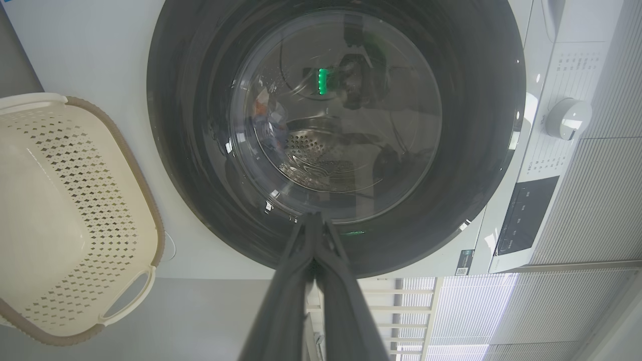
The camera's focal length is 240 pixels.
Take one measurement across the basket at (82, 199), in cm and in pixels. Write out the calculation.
Real size ~ 30.4 cm
Edge pixels: (82, 100), (82, 341)
Size in pixels = 341 - 100 = 241 px
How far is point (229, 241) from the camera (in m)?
0.38
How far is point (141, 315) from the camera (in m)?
0.52
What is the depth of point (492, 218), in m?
0.39
